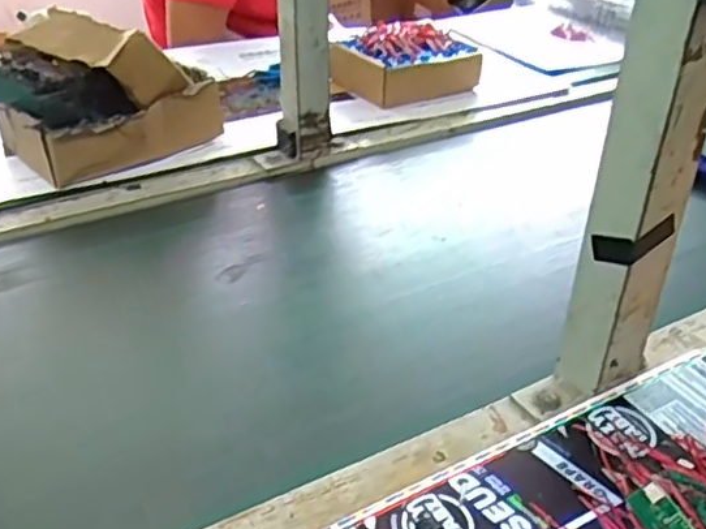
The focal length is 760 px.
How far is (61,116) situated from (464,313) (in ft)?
1.575

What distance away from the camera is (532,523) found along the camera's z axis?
17.03 inches

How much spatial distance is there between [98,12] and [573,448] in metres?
2.001

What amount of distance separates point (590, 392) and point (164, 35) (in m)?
0.978

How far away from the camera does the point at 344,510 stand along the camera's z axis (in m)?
0.454

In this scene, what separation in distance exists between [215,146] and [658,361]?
1.732 ft

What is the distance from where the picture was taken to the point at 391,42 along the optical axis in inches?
39.96

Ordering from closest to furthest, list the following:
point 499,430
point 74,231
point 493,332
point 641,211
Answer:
point 641,211, point 499,430, point 493,332, point 74,231

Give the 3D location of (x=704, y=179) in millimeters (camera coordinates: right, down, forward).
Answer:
(395, -96, 856)

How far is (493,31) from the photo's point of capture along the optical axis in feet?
4.538

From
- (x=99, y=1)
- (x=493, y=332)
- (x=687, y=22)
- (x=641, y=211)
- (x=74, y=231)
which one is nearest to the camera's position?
(x=687, y=22)

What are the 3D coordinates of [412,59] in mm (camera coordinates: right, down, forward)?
(78, -270, 1000)

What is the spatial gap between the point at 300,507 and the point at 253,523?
2.9 centimetres

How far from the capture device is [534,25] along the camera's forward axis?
4.410ft

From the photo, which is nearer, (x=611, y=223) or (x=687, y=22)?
(x=687, y=22)

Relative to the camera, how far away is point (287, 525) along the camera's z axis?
0.444m

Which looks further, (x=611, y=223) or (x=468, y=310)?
(x=468, y=310)

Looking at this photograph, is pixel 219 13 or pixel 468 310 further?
pixel 219 13

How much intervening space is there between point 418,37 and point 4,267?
63.1 cm

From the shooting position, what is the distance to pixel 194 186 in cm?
79.9

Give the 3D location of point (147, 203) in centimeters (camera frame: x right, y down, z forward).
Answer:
(-20.7, -6.1, 76.4)

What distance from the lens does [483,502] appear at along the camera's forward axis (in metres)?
0.447

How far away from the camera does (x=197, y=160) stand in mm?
843
